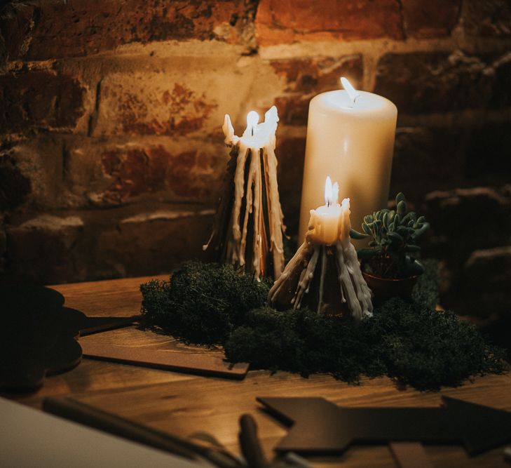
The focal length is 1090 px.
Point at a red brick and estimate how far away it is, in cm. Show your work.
Location: (160, 174)
Edges: (104, 174), (223, 171)
Apparent span = √((223 - 104)² + (174 - 171)²) = 119 px
Real span ≈ 11.6 cm
Distance = focal length · real span / apparent span = 1090 · 11.6 / 119 = 106.3 cm
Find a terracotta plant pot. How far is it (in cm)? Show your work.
Location: (390, 286)
Edges: (367, 284), (413, 288)
Apparent span = √((413 - 367)² + (288 - 284)²) = 46 px
Real span ≈ 4.0 cm
Distance = focal length · real span / apparent span = 1090 · 4.0 / 46 = 94.8 cm
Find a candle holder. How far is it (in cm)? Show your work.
Location: (251, 201)
Edges: (248, 271), (252, 111)
Apparent span = √((252 - 248)² + (271 - 111)²) = 160 px
Real span ≈ 14.2 cm
Distance = focal length · real span / apparent span = 1090 · 14.2 / 160 = 96.7 cm
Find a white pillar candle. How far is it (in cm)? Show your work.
Location: (348, 150)
Edges: (302, 241), (359, 91)
Apparent span = √((359 - 302)² + (241 - 91)²) = 160 px
Real span ≈ 14.3 cm
Distance = focal length · real span / apparent span = 1090 · 14.3 / 160 = 97.4 cm
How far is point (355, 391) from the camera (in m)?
0.876
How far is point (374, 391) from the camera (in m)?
0.877
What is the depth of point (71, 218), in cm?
104.4
